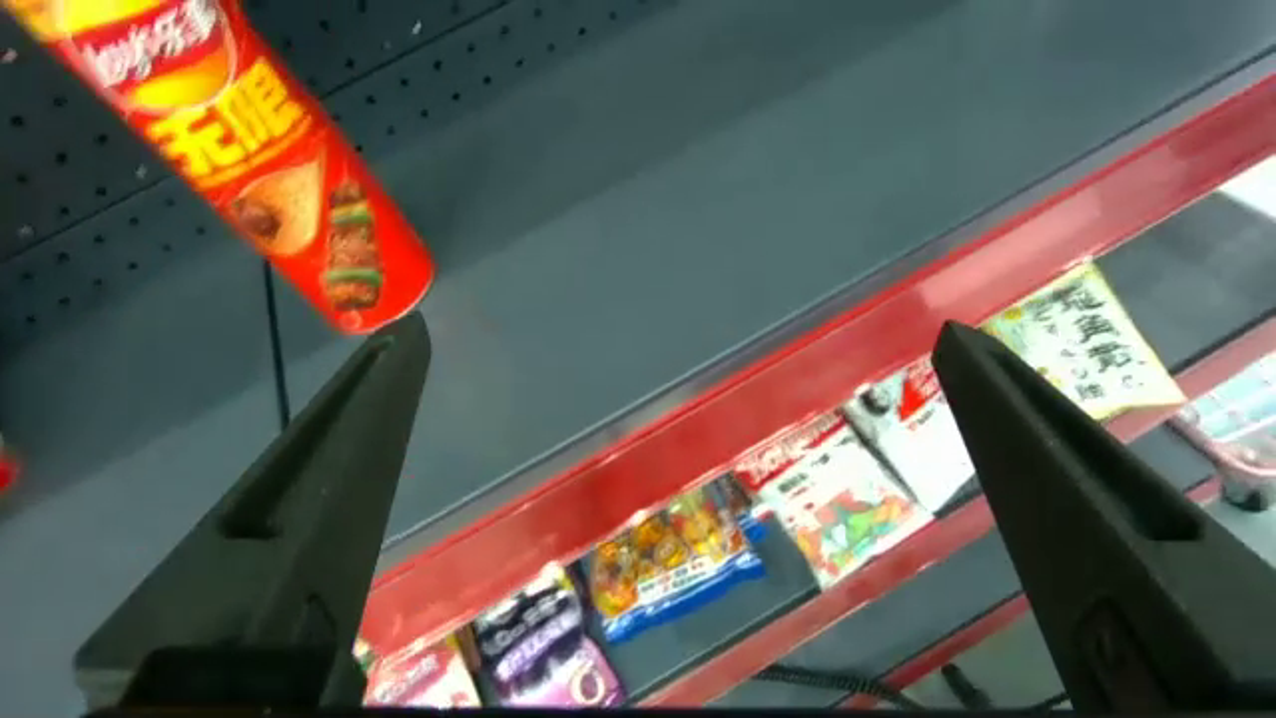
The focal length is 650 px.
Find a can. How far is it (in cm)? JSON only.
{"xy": [170, 56], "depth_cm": 23.4}
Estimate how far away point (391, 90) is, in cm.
42.8
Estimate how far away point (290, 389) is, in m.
0.345
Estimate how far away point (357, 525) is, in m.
0.093
